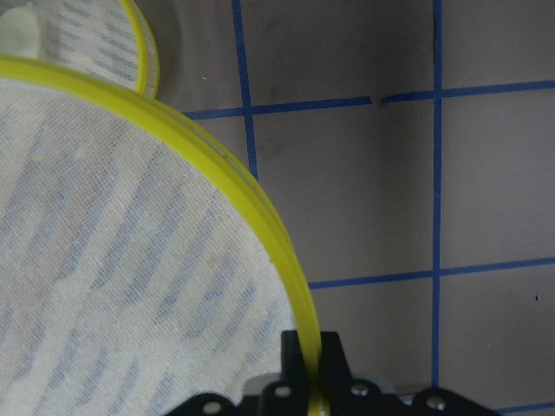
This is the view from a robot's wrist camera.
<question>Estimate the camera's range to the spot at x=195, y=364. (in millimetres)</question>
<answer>About 166 millimetres</answer>
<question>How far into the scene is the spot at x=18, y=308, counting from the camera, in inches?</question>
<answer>About 6.2 inches</answer>
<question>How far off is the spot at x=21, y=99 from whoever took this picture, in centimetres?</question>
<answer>About 13.6 centimetres</answer>
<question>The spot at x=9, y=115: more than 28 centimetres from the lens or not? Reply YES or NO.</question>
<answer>NO</answer>
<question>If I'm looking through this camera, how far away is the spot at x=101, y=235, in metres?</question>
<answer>About 0.155 metres</answer>
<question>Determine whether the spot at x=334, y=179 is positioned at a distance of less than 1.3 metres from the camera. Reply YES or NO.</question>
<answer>YES</answer>
